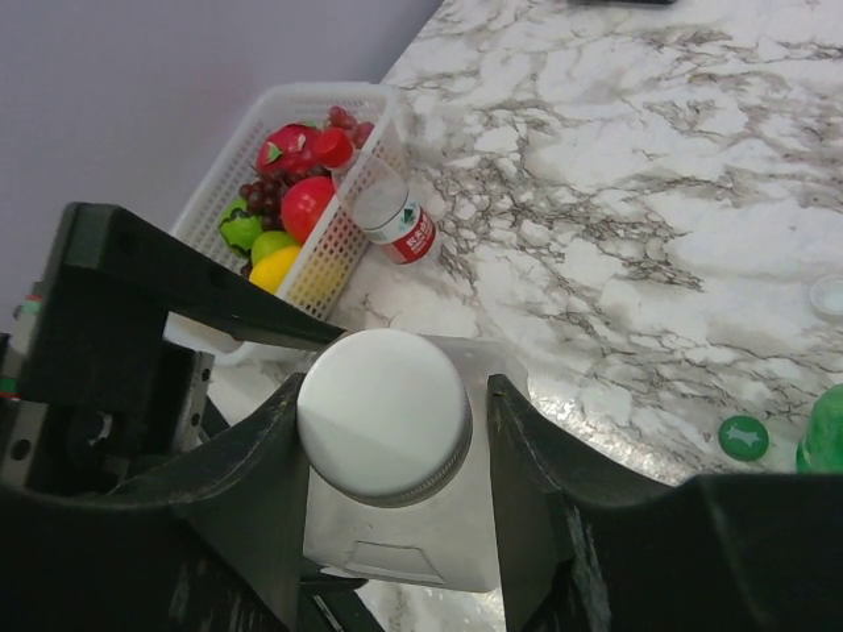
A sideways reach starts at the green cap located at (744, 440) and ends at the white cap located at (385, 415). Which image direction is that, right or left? left
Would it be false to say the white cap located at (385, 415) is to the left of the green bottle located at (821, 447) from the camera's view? no
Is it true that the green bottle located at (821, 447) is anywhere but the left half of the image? yes
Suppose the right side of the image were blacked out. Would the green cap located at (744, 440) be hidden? yes
